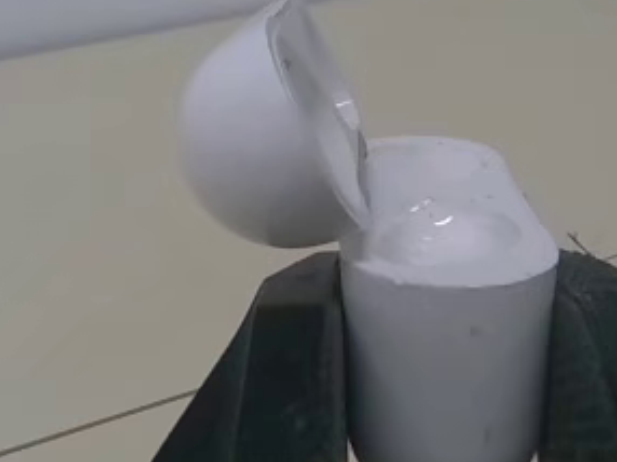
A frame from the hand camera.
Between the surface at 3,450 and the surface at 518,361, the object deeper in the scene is the surface at 3,450.
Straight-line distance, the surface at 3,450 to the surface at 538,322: 209 millimeters.
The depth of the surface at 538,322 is 77 millimeters.
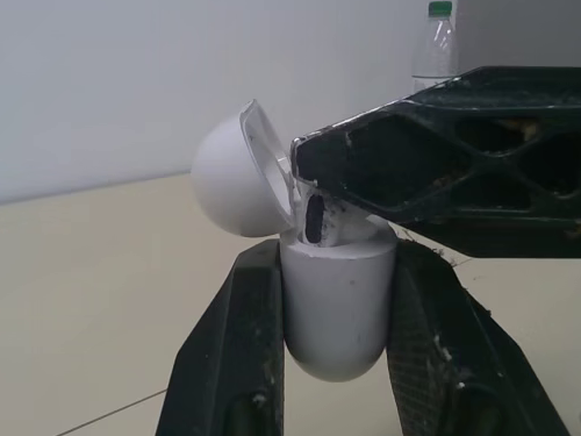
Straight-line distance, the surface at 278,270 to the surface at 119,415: 187 millimeters.
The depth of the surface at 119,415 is 224 millimeters.
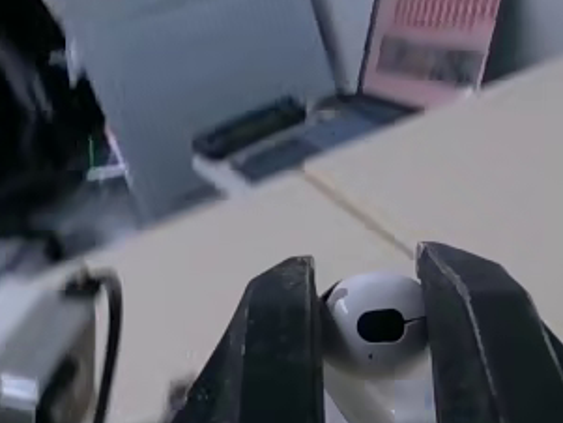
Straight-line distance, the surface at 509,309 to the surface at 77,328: 136 millimeters.
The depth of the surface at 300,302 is 80 millimeters.
